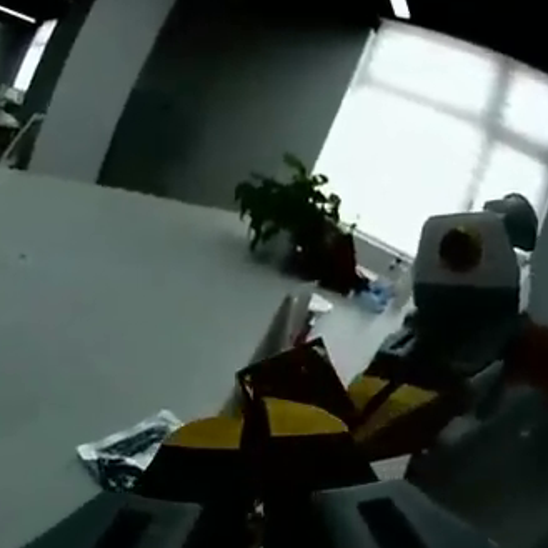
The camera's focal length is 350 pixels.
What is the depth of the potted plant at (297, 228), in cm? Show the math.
True size ≈ 30.0 cm
Opposite edges: (250, 243), (338, 217)
Size in pixels = sqrt((338 - 250)^2 + (243 - 217)^2) = 92 px
Distance = focal length * true size / size in pixels = 350 * 30.0 / 92 = 114.1 cm
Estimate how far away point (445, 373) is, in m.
0.14
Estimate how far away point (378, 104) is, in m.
2.47
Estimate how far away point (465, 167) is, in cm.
212.8
